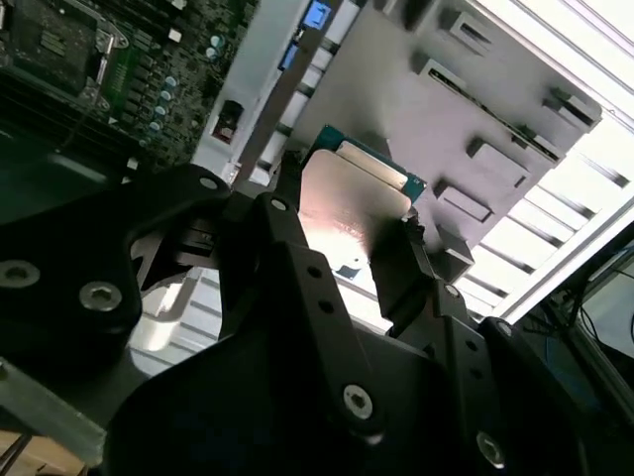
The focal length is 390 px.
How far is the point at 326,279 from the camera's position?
0.280ft

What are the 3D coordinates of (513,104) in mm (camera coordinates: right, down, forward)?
(166, -110, 326)

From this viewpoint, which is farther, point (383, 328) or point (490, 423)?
point (383, 328)

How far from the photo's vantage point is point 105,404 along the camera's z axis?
0.058m

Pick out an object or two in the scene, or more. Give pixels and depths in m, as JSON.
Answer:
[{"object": "cpu", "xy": [358, 193], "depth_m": 0.144}]

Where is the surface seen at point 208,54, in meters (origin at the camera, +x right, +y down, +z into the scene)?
(-0.082, -0.140, 0.301)

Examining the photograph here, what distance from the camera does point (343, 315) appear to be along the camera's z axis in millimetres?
78

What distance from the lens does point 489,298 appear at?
1.461 feet

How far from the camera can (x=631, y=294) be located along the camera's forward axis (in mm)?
1294

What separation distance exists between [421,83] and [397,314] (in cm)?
25.2

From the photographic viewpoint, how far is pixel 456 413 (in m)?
0.071

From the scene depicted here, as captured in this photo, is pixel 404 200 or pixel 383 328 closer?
pixel 404 200

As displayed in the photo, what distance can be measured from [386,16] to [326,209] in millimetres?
223

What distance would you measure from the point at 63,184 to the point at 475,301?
42.9 centimetres

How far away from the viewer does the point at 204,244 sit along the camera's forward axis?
0.344 ft

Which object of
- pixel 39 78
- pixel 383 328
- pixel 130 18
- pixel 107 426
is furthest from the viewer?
pixel 383 328

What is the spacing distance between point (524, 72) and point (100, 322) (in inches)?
13.95

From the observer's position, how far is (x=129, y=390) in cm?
6.2
